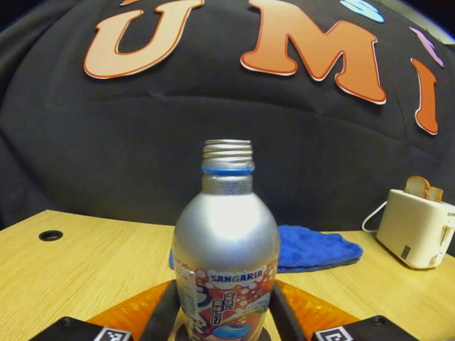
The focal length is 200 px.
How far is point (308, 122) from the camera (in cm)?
35.7
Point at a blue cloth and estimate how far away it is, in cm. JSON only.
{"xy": [314, 250], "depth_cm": 30.6}
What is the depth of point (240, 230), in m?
0.093
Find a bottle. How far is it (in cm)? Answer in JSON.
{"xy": [226, 231], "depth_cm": 9.2}
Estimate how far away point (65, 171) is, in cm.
37.5
